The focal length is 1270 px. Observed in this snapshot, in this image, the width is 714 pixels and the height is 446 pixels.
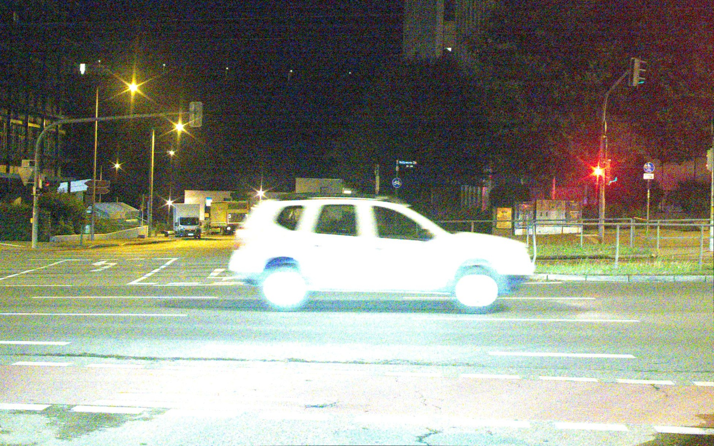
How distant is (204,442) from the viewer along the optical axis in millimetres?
8386

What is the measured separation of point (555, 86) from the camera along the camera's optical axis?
54.0 metres

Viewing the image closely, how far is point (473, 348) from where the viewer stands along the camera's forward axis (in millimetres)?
14015

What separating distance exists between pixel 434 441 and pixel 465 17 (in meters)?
71.7

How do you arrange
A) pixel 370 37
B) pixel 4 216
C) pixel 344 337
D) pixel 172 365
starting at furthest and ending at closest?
pixel 4 216, pixel 370 37, pixel 344 337, pixel 172 365

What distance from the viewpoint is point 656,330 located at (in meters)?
16.0

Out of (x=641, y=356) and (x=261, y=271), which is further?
(x=261, y=271)

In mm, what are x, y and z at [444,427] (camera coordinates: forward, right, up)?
(9123, 648, -1487)

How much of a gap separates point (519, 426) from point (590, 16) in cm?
4488

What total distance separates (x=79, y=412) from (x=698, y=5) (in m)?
48.4

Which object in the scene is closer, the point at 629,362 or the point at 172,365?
the point at 172,365

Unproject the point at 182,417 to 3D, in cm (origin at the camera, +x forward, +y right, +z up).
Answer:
(927, -125, -144)

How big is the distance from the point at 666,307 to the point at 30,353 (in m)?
10.0

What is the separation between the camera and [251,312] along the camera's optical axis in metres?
17.9

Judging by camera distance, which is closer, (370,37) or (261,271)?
(261,271)

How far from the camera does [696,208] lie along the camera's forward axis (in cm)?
6084

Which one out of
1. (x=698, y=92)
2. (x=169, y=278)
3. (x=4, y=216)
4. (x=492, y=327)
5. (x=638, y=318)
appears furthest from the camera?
(x=4, y=216)

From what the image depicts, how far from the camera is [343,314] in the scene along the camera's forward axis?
17.5 metres

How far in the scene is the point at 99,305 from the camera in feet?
61.8

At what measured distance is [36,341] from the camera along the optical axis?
14031 millimetres

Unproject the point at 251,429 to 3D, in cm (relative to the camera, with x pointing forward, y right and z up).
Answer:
(894, -72, -147)

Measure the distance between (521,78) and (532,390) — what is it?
4322 cm

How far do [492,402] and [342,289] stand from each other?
770 centimetres
